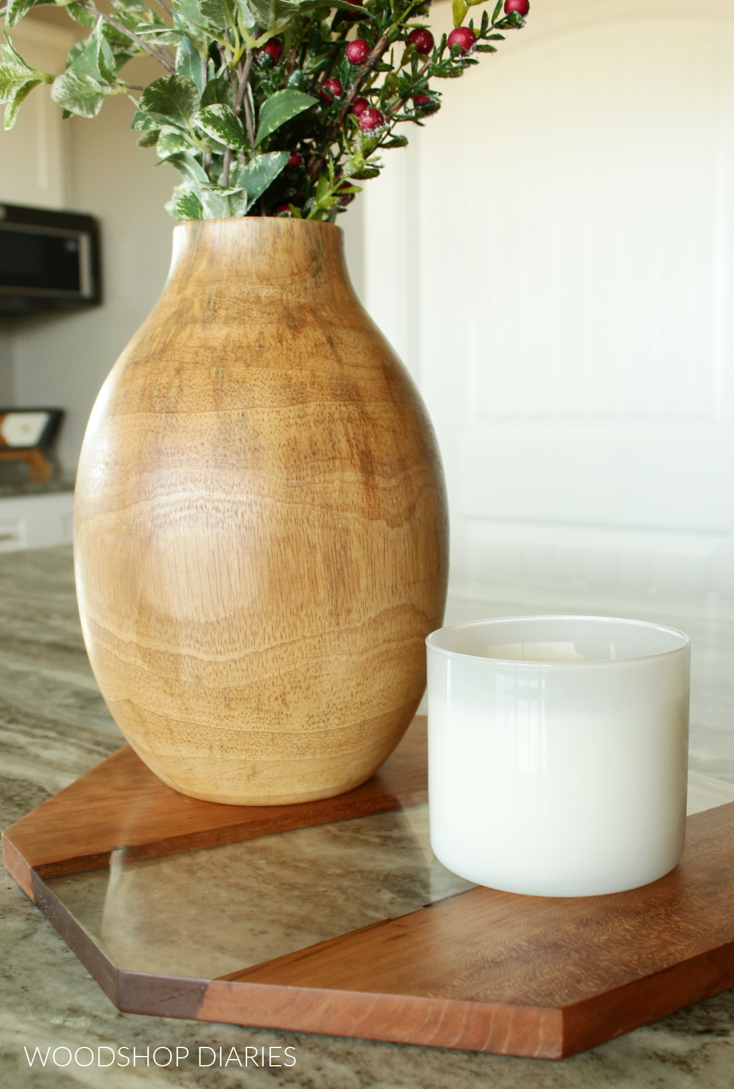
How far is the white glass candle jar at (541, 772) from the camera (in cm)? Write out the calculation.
Edges: (557, 615), (557, 896)
True size ≈ 10.6 cm
Size in pixels = 896 - 615 = 281 px
Focal length ≈ 960 px
Depth = focal length × true size / size in pixels = 960 × 10.6 / 281 = 36.2 cm
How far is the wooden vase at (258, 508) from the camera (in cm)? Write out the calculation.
Edges: (262, 216), (258, 803)
True size ≈ 26.8 cm
Size in pixels = √((262 - 258)² + (803 - 216)²) = 587 px
Depth = focal length × true size / size in pixels = 960 × 26.8 / 587 = 43.8 cm
